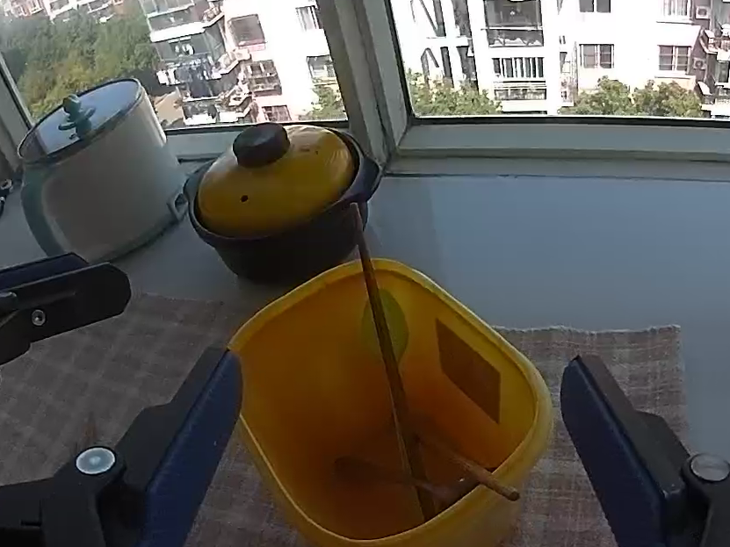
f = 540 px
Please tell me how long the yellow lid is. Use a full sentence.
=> The longest side of the yellow lid is approximately 0.141 m.
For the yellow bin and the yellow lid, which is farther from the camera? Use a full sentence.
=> Of the two, the yellow bin and the yellow lid, the farther is the yellow lid.
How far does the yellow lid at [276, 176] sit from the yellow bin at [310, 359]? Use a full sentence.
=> A straight line from the yellow bin at [310, 359] to the yellow lid at [276, 176] would be 0.194 m long.
